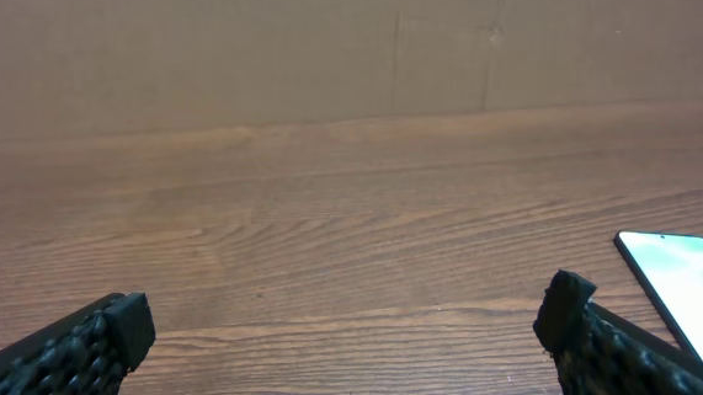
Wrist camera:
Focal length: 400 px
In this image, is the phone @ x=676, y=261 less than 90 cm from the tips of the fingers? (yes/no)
Yes

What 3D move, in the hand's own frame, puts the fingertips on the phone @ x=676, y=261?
Right by 28.3 cm, then down by 13.4 cm, then forward by 19.0 cm

